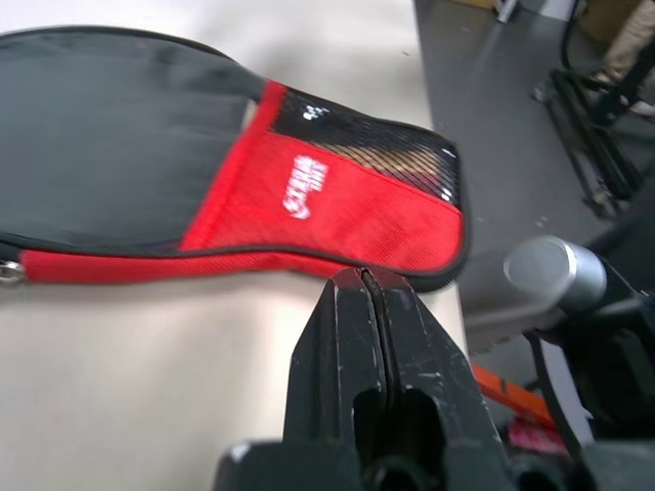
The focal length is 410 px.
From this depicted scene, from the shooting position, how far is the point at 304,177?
0.193 meters

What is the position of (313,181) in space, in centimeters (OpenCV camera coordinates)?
(-0.6, -3.1, 19.3)

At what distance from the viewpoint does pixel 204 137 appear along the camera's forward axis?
211mm

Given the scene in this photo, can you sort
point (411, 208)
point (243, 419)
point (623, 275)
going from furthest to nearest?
1. point (623, 275)
2. point (411, 208)
3. point (243, 419)

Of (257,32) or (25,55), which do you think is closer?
(25,55)

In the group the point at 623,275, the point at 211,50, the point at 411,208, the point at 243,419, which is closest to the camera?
the point at 243,419

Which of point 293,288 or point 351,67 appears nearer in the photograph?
point 293,288

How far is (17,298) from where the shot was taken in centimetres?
15.2

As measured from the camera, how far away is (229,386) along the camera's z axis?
0.490ft

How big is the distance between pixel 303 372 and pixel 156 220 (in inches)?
5.18

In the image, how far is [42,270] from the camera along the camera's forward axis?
0.150 metres

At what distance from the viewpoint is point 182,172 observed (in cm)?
19.3

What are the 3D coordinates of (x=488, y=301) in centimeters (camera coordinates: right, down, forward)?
(15.9, 5.3, 39.3)

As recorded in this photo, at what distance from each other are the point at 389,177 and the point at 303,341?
14.1 cm

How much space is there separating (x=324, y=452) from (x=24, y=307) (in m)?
0.151

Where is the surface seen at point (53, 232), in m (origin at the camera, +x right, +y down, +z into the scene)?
(-0.108, -0.006, 0.158)

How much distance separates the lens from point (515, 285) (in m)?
0.372

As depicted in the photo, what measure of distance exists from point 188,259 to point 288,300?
4.4 cm

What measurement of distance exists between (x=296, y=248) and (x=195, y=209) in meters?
0.049

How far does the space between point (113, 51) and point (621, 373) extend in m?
0.404

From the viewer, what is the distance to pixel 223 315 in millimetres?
164

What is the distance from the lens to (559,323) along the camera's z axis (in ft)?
1.217

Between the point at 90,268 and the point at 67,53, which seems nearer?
the point at 90,268
